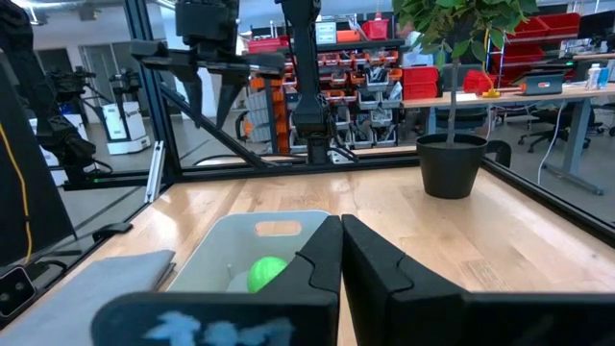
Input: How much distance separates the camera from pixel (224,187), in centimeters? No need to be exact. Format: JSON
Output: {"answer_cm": 70}
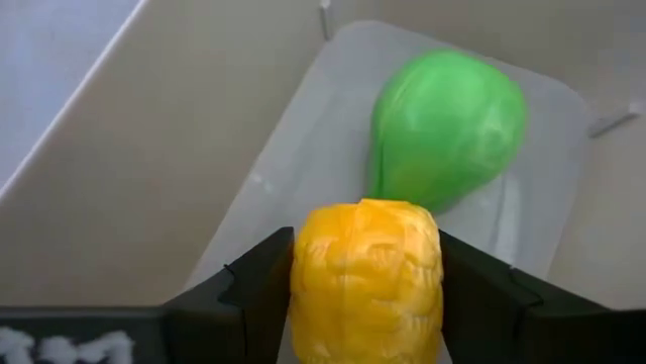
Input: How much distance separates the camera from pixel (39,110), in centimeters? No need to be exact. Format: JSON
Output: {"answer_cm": 15}
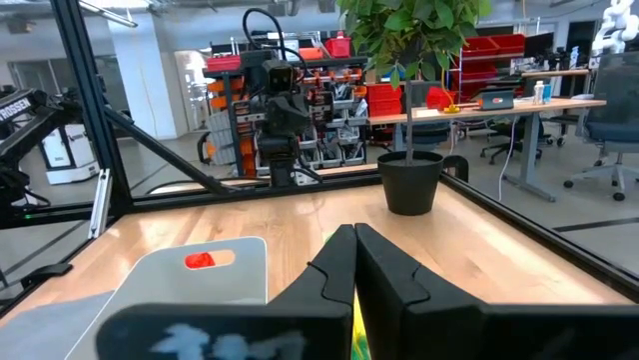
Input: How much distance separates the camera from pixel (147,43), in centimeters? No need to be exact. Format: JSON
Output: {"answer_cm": 476}
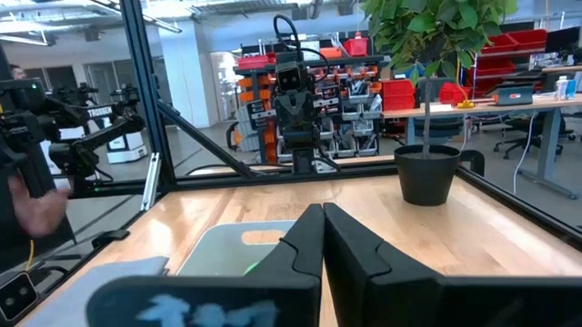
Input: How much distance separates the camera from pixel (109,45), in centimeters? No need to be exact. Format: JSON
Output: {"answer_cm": 460}
